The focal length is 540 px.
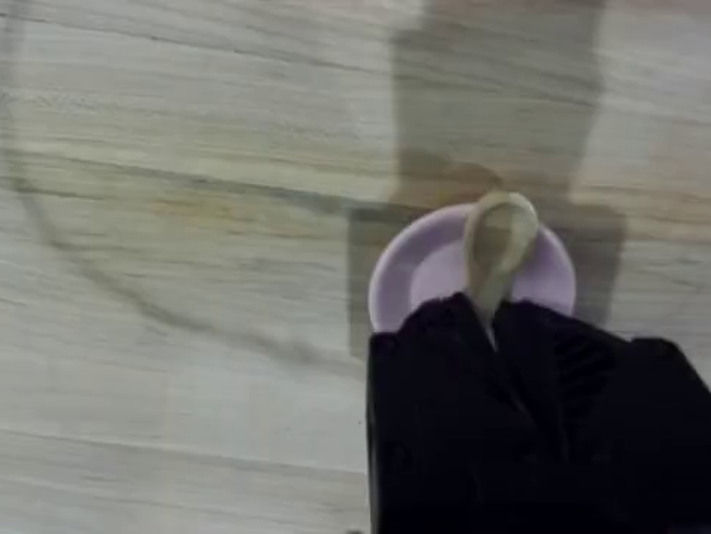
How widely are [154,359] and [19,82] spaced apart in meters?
0.119

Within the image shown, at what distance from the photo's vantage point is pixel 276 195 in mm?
204

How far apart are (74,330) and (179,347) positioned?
0.045 metres

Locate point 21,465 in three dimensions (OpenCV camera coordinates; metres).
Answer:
(-0.163, 0.097, 0.264)

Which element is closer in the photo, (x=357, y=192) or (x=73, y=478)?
(x=357, y=192)

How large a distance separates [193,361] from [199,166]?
8.7cm

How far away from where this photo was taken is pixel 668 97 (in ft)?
0.609

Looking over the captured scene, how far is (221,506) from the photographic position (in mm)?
272

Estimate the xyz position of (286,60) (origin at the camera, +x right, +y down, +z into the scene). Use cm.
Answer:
(-2.3, -7.0, 18.4)

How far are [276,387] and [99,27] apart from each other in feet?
0.508

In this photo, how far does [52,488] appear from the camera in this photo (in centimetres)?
27.0

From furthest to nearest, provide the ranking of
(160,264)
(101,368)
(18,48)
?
1. (101,368)
2. (160,264)
3. (18,48)

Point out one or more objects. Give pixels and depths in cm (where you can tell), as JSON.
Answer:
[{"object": "small pale wooden spoon", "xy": [496, 244]}, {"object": "pink plate", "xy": [408, 275], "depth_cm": 21.0}]

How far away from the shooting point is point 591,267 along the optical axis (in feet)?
0.698

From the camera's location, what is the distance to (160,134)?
196mm

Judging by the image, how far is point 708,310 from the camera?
21.9cm

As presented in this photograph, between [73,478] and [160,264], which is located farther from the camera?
[73,478]

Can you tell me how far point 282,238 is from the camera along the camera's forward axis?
0.693 feet
